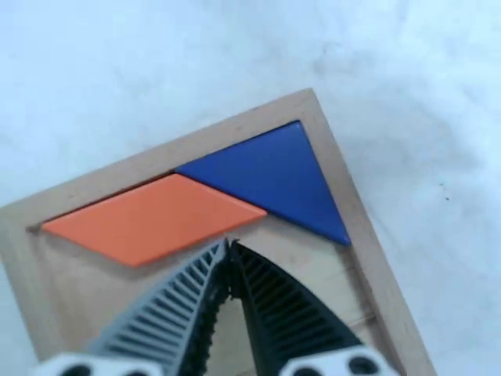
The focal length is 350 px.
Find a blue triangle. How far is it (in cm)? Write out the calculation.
Pixel: (274, 176)
Edge pixels: (262, 207), (299, 121)
Apparent size = √((299 - 262)² + (207 - 121)²) = 94 px
Actual size ≈ 3.4 cm
Distance from the camera = focal length · actual size / apparent size = 350 · 3.4 / 94 = 12.7 cm
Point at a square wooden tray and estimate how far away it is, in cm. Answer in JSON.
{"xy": [368, 258], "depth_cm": 12.7}
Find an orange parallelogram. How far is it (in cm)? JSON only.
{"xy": [153, 218], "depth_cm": 11.8}
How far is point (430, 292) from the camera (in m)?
0.133
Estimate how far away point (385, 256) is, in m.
0.127
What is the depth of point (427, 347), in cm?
13.1
